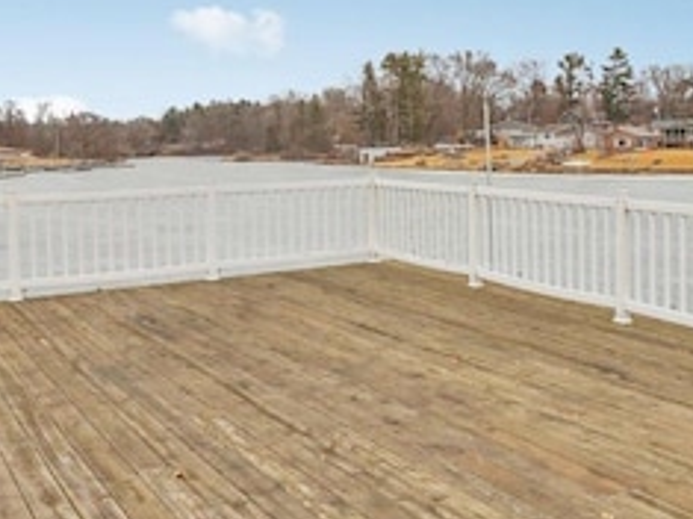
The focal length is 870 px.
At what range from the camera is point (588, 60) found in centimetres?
6764

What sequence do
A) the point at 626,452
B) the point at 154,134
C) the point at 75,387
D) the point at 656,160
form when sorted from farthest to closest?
the point at 154,134 > the point at 656,160 > the point at 75,387 > the point at 626,452

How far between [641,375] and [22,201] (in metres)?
4.30

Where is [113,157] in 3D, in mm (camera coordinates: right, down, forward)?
(-16483, -7419, 62043)

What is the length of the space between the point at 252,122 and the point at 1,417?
61.8 m

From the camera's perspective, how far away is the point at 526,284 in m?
6.07

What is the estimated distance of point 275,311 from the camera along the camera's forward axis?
5705 millimetres

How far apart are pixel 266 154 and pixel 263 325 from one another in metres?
57.2

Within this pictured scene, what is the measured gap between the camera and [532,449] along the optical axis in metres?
3.12

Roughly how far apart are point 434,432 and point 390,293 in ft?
9.58

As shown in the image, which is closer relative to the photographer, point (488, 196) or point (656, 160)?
point (488, 196)

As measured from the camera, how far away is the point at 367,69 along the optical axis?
192ft

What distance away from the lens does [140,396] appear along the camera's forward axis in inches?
154

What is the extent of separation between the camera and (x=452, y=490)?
2.78 metres

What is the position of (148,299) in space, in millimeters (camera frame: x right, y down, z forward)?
(-1366, 256, 6158)

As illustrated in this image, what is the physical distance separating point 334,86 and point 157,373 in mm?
62126

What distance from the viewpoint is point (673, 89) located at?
66.8 metres

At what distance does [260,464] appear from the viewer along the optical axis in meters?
3.05

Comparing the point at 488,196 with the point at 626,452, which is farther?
the point at 488,196

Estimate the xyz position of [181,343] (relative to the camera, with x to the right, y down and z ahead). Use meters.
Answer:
(-0.90, 0.44, 4.87)

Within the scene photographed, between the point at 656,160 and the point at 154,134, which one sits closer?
the point at 656,160

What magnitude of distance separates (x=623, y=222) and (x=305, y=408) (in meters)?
2.41

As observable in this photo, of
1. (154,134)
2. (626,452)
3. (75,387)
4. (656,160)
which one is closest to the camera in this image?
(626,452)
